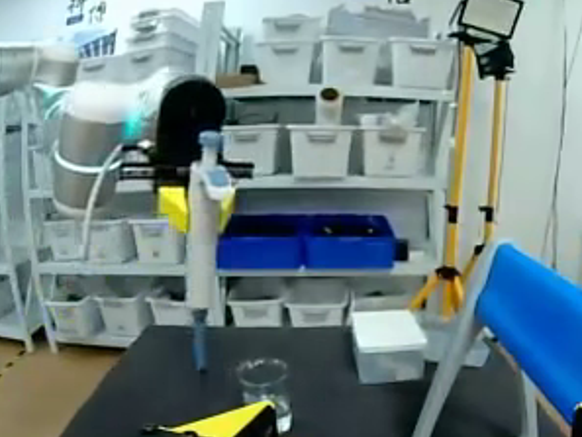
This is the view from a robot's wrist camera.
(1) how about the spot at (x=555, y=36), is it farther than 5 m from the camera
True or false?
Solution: False
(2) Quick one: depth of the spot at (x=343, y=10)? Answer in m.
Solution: 2.22 m
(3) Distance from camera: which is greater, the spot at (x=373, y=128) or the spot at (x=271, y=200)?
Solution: The spot at (x=271, y=200)
